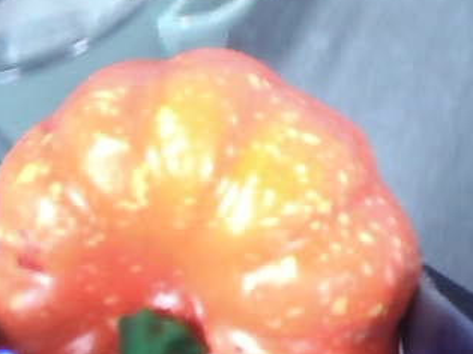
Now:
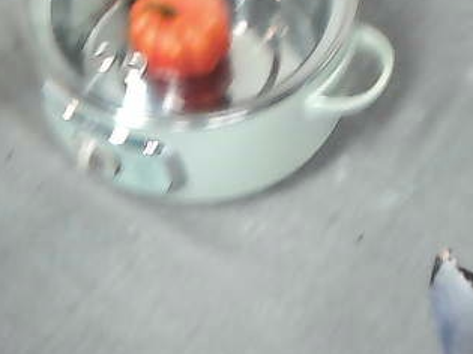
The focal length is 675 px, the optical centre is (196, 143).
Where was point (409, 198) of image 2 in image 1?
hidden
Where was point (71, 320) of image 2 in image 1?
out of view
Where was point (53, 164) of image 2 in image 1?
out of view
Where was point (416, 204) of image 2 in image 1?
hidden
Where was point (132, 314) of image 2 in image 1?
out of view
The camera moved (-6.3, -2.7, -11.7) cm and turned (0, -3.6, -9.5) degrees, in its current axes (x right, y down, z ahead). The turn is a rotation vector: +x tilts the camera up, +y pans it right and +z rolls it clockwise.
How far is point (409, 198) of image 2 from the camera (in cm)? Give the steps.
In image 1: hidden, so can't triangulate
Depth by eye ≈ 53.5 cm
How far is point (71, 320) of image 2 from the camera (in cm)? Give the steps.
In image 1: out of view, so can't triangulate
Depth by eye ≈ 51.0 cm
